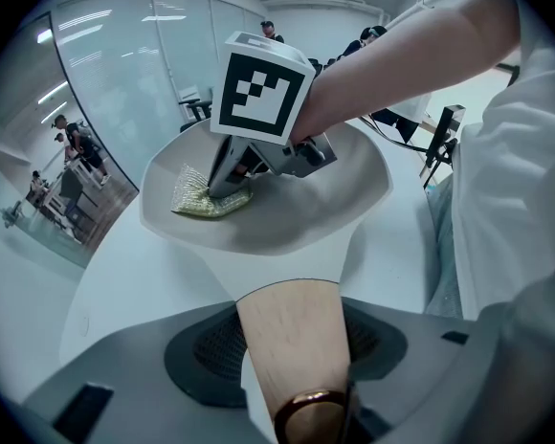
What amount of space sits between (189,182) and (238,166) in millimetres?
89

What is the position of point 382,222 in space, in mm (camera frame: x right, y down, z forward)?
(178, 0, 211)

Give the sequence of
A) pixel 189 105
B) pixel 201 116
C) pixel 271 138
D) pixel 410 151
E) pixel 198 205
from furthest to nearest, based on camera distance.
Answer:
pixel 201 116 → pixel 189 105 → pixel 410 151 → pixel 198 205 → pixel 271 138

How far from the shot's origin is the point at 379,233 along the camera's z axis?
0.201 m

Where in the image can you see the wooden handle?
(289, 314)

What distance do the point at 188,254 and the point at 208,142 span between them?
196mm

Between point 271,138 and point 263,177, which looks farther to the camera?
point 263,177

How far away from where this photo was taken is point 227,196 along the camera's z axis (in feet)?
0.667

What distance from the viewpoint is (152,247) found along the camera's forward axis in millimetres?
196

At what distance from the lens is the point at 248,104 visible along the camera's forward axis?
87mm

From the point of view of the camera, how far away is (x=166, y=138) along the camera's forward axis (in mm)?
1564

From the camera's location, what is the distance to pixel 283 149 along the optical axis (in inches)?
5.23

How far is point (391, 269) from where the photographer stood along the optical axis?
0.167m

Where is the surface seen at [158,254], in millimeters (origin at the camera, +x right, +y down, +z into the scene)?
(-188, 49, 189)

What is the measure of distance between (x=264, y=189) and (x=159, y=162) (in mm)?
164

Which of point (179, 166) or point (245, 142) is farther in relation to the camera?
point (179, 166)

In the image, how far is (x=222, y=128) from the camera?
0.323 ft

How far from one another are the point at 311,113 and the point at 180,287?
25.0cm
